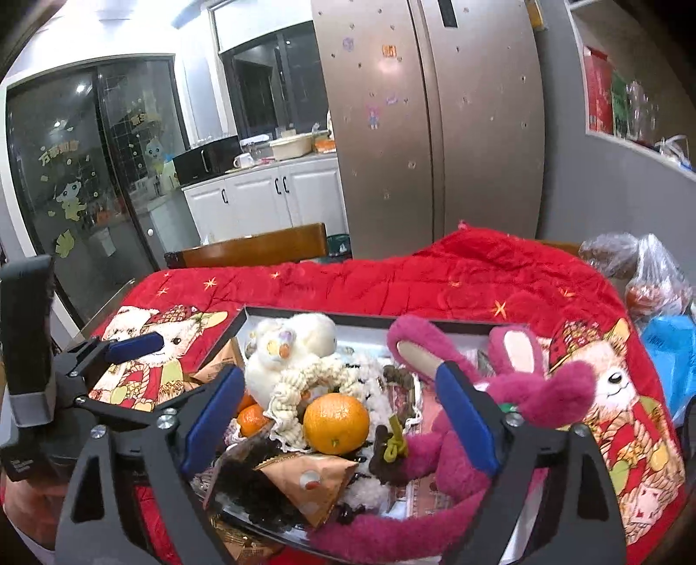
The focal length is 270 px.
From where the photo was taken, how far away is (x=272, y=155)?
1666 mm

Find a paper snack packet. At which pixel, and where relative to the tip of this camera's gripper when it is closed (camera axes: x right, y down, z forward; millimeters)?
(309, 478), offset (-18, 65, -11)

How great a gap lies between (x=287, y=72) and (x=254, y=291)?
77.86 inches

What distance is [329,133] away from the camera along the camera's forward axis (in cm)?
147.7

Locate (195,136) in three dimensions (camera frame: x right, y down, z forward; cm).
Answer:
(-124.7, -133.2, 177.7)

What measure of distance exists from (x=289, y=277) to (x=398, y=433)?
0.302 meters

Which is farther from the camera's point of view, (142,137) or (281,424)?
(142,137)

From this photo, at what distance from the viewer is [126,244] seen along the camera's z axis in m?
1.420

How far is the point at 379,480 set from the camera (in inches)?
5.03

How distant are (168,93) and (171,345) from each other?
7.976 ft

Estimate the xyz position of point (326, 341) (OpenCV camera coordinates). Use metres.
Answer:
(-0.011, 0.041, 0.210)

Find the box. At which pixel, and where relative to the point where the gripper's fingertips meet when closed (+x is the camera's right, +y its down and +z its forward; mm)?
(348, 320), offset (7, -6, 142)

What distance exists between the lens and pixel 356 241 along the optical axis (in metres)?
1.264

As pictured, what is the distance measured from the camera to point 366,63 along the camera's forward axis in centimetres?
74.2

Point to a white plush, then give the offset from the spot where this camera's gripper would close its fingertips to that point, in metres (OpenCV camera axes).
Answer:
(296, 343), offset (-0.033, 0.002, 0.060)

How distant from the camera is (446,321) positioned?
23.8cm

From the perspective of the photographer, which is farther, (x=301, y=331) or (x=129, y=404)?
(x=129, y=404)

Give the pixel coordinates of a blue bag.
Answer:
(670, 348)

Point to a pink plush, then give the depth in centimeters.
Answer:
(522,391), 12.2 centimeters

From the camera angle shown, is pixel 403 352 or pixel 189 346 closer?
pixel 403 352

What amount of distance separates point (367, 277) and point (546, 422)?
30.6cm

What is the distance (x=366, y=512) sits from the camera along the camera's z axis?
0.115 m
